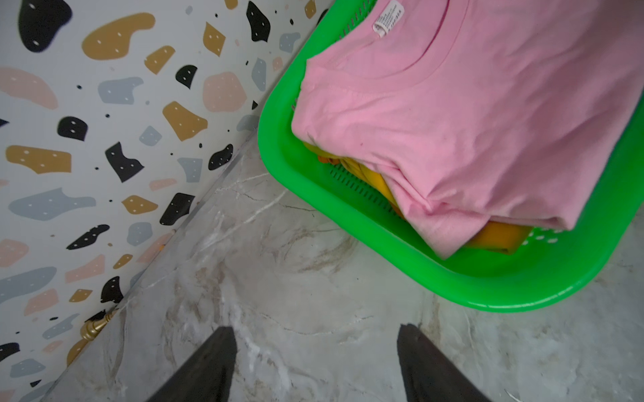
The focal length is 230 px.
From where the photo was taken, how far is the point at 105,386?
278mm

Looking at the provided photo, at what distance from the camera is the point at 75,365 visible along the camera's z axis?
299mm

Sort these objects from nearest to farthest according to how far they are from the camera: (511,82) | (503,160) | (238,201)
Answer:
(503,160) → (511,82) → (238,201)

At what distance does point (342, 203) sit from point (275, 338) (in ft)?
0.546

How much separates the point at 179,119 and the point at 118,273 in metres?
0.230

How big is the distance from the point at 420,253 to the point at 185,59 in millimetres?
303

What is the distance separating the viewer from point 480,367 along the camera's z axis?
0.196 metres

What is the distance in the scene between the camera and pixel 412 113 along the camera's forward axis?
0.212m

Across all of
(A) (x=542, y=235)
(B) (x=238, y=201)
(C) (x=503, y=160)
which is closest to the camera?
(A) (x=542, y=235)

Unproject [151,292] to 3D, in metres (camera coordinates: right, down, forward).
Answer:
(-0.236, 0.119, 0.305)

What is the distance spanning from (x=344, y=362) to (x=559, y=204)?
0.209 meters

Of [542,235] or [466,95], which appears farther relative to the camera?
[466,95]

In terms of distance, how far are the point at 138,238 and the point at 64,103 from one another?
0.594 feet

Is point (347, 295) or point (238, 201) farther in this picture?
point (238, 201)

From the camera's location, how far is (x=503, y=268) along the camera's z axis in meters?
0.160

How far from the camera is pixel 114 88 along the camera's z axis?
0.722 ft

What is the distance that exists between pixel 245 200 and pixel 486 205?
0.270 m

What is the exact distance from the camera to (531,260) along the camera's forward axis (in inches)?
5.89

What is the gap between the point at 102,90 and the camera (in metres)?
0.215

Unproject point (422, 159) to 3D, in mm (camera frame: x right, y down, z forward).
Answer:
(88, -34, 200)

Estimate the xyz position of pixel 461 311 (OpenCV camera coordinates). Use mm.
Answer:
(131, 97, 212)

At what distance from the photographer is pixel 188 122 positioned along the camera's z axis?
0.954ft

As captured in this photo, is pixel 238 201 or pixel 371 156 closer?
pixel 371 156
